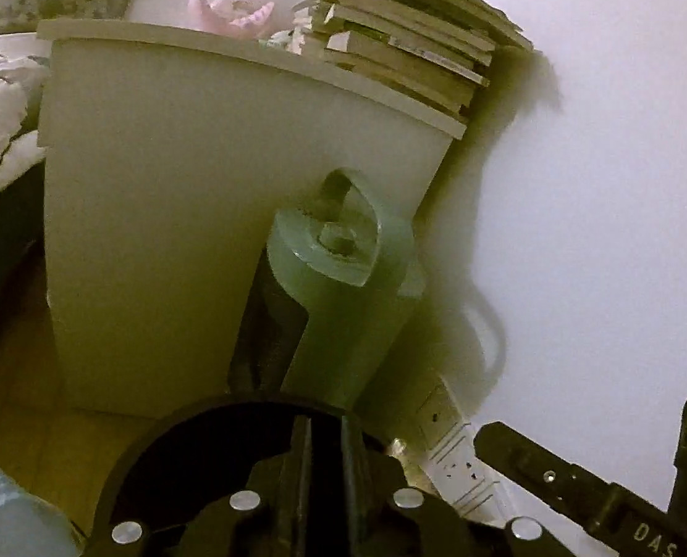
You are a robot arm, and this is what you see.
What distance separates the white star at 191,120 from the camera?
I can't answer that: there isn't a white star in the photo.
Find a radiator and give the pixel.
There isn't a radiator in this view.
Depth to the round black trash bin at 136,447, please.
21.8 centimetres.
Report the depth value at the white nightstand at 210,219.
51.7 centimetres.
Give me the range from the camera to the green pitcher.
37.6 centimetres.
